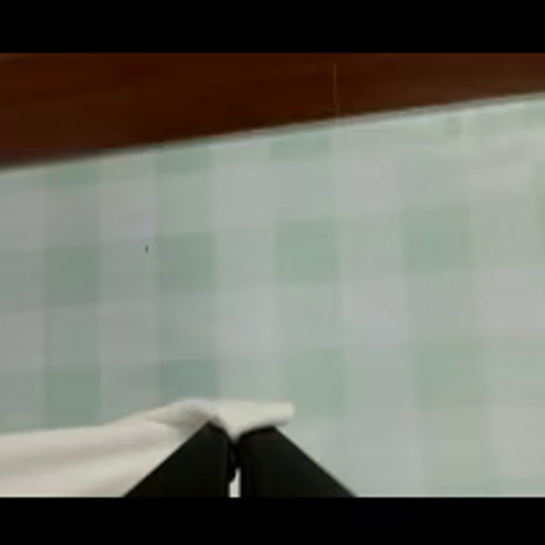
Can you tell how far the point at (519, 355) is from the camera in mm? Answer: 352 mm
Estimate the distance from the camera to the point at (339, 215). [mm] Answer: 381 mm
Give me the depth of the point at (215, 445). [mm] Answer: 158 mm
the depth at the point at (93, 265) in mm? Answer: 390 mm
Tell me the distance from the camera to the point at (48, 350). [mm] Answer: 381 mm
